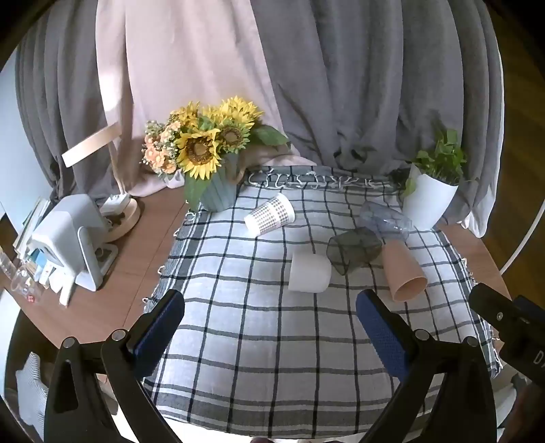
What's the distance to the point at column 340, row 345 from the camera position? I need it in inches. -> Close to 11.0 in.
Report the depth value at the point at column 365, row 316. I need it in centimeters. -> 9.2 cm or so.
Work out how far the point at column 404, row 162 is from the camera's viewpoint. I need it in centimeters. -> Estimated at 56.1 cm.
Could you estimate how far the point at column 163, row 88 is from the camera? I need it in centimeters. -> It's about 39.9 cm away.
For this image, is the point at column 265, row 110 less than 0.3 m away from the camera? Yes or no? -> no
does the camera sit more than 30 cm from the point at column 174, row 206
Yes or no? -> yes
